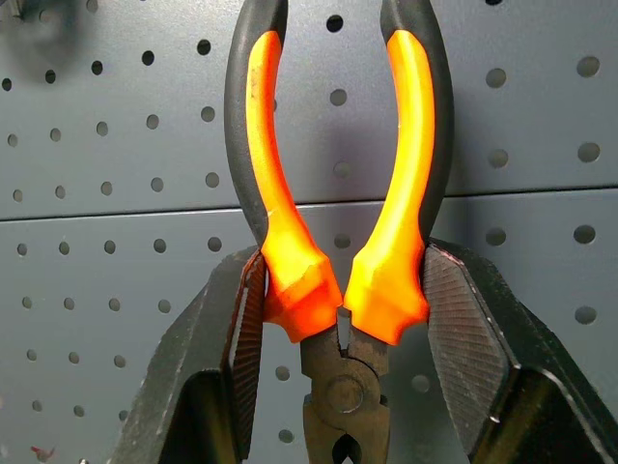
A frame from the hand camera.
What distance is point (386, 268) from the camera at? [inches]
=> about 3.3 in
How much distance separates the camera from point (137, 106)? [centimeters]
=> about 15.3 cm
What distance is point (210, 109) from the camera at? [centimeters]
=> about 14.6 cm
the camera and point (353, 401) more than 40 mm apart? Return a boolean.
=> true
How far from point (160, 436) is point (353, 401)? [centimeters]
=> about 4.9 cm
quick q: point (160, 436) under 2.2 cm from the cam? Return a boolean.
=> false
